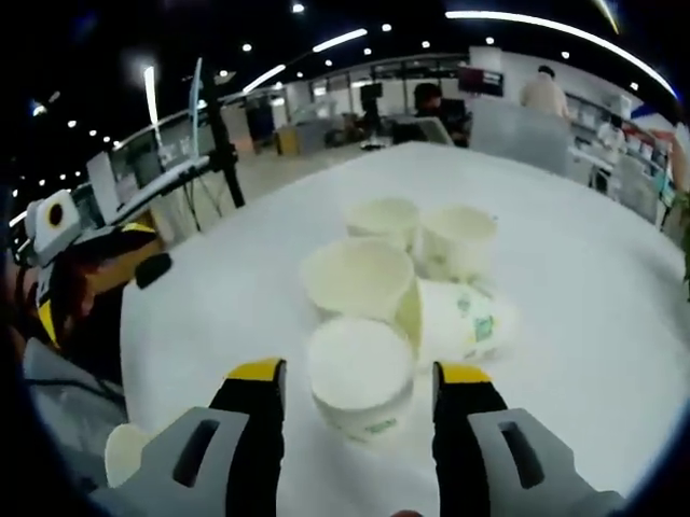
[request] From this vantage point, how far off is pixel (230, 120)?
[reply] 178.8 inches or so.
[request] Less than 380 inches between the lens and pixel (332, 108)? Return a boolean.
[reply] true
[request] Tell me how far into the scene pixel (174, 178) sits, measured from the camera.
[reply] Its depth is about 13.7 inches.
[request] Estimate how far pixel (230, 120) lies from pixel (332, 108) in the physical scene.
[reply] The distance is about 109.4 inches.
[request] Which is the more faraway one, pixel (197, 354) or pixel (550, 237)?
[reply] Farther: pixel (550, 237)
